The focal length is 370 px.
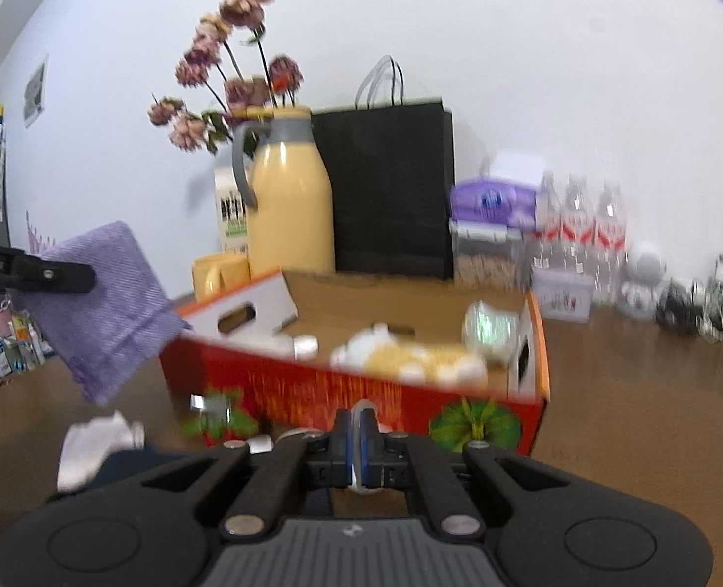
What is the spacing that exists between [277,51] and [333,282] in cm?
61.5

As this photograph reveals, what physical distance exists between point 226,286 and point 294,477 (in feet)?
1.666

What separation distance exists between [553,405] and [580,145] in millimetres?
497

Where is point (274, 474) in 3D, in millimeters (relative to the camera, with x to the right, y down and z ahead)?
(-19, 38, 70)

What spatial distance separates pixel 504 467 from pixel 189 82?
2.570 feet

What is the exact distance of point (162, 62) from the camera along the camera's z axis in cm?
82.3

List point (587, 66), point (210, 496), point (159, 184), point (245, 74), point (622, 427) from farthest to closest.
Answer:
point (159, 184) → point (245, 74) → point (587, 66) → point (622, 427) → point (210, 496)

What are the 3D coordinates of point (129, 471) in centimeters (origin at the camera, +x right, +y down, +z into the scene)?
(-13.0, 9.6, 15.8)

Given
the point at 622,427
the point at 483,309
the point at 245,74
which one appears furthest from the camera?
the point at 245,74

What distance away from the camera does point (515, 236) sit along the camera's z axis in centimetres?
50.3

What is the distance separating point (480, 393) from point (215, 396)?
0.611ft

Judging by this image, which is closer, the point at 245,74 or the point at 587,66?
the point at 587,66

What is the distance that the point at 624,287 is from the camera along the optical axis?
1.788 feet

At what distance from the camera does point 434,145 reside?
53.7 centimetres

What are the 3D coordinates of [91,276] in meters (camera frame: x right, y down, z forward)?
(-0.168, -0.015, 0.184)

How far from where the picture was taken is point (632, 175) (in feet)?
1.682

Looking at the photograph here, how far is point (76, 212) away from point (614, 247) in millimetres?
1757

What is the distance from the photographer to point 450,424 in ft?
0.692

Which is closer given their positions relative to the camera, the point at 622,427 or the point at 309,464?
the point at 309,464

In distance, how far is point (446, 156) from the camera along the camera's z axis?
0.544 meters

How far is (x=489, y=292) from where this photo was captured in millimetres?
402

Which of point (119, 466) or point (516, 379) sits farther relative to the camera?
point (516, 379)

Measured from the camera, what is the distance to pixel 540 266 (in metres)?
0.560
